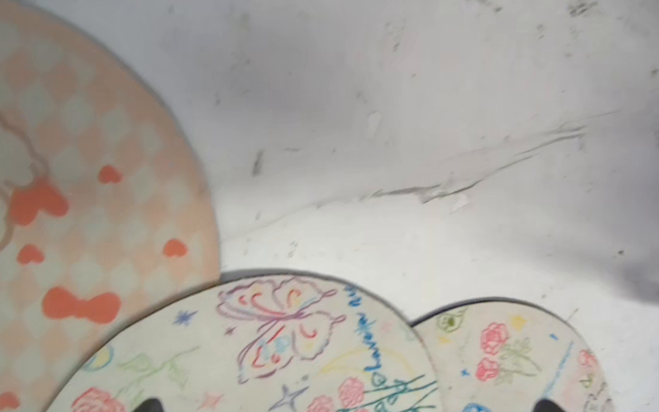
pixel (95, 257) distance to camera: 6 inches
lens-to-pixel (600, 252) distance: 8 inches
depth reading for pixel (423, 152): 7 inches
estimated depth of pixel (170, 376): 7 inches
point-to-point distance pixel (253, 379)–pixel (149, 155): 4 inches
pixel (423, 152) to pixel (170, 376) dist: 5 inches
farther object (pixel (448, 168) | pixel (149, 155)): pixel (448, 168)
